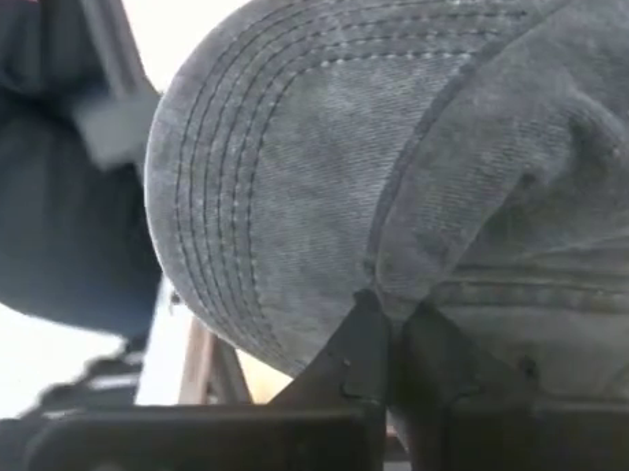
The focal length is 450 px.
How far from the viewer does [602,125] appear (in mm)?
81

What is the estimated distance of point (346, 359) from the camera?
0.07 meters

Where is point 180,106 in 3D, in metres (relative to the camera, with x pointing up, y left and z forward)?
(0.029, 0.030, 0.101)

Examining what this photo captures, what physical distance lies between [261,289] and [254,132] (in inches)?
1.45

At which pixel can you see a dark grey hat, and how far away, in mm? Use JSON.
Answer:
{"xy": [459, 167], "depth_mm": 86}

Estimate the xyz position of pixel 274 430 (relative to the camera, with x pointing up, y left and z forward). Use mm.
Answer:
(-14, 3, 32)

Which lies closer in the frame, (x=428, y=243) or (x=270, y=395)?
(x=428, y=243)

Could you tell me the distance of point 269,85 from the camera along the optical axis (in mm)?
95

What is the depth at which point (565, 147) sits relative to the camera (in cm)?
8.2

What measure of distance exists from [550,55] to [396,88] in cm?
3.0

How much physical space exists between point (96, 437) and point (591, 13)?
0.10 meters

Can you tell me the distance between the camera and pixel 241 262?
0.11 meters

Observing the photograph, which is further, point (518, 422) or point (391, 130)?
point (391, 130)

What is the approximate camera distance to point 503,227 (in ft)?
0.30

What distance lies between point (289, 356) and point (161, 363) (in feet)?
0.37

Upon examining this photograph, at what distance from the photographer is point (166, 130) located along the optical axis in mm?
103

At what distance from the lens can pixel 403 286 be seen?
94mm

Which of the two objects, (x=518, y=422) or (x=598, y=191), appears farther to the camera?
(x=598, y=191)
